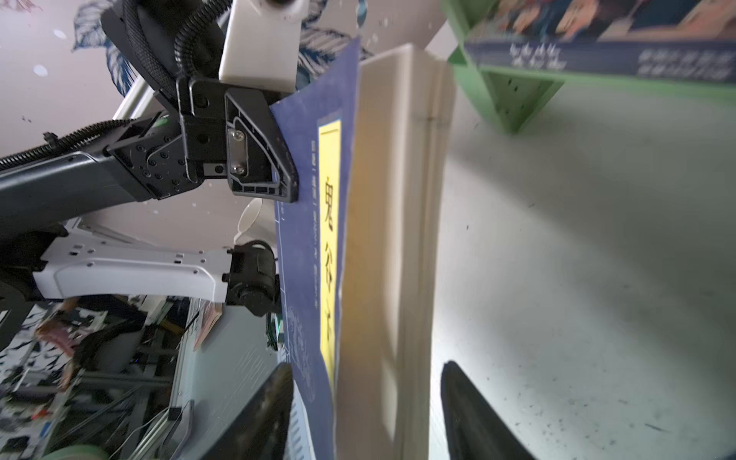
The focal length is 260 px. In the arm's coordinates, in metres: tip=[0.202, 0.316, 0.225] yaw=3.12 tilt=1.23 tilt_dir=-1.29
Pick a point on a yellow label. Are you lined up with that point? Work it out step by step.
Yellow label: at (331, 130)
Going straight down, the gripper lands at: (371, 375)
Gap right in the image ≈ 0.027 m (measured parallel to the ground, though from here the point appears left of the landing spot)
Gap up in the image ≈ 0.062 m
Image right, in the arm's axes = (cos(yaw), sin(yaw)) = (cos(3.12), sin(3.12)) = (-1.000, 0.022)
Image up, in the arm's axes = (-sin(yaw), cos(yaw)) = (-0.022, -1.000)
Move = gap right × image right + gap up × image up = 0.027 × (-1.000, 0.022) + 0.062 × (-0.022, -1.000) = (-0.028, -0.061) m
New position = tip + move = (0.202, 0.316) + (-0.028, -0.061) = (0.174, 0.255) m
Distance to move = √((-0.028)² + (-0.061)²) = 0.067 m
Lined up (within 0.02 m)? 0.067 ≥ 0.02, so no
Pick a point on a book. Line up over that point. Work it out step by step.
Book: at (648, 39)
Going straight down, the gripper lands at: (371, 375)
Gap right in the image ≈ 0.149 m
Gap up in the image ≈ 0.135 m
Image right, in the arm's axes = (cos(yaw), sin(yaw)) = (cos(3.12), sin(3.12)) = (-1.000, 0.022)
Image up, in the arm's axes = (-sin(yaw), cos(yaw)) = (-0.022, -1.000)
Move = gap right × image right + gap up × image up = 0.149 × (-1.000, 0.022) + 0.135 × (-0.022, -1.000) = (-0.152, -0.132) m
New position = tip + move = (0.202, 0.316) + (-0.152, -0.132) = (0.050, 0.184) m
Distance to move = √((-0.152)² + (-0.132)²) = 0.201 m
Lined up before moving (within 0.02 m)? 0.201 ≥ 0.02, so no
